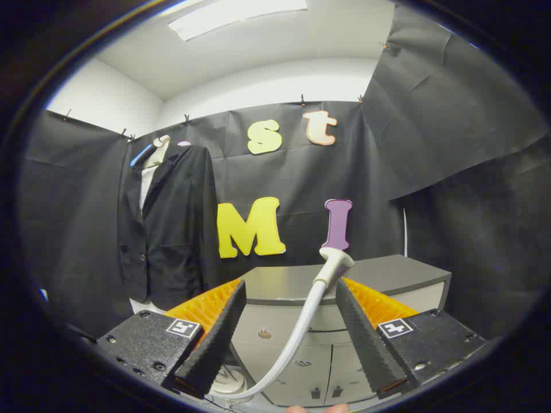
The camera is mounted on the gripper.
Question: what depth is the steamer handle located at [333, 265] at
a. 0.19m
b. 0.39m
Answer: b

Question: For this image, determine the depth of the grey cabinet located at [410, 275].
a. 0.16m
b. 0.31m
Answer: b

Question: What distance separates point [177, 176] from the camera?
a. 0.25m
b. 0.52m
Answer: b

Question: camera to the dark jacket located at [169, 229] distance pls
a. 0.26m
b. 0.84m
c. 0.14m
d. 0.47m
Answer: d

Question: Distance between the grey cabinet located at [410, 275] and the dark jacket located at [169, 229] please
a. 0.64m
b. 0.42m
Answer: a

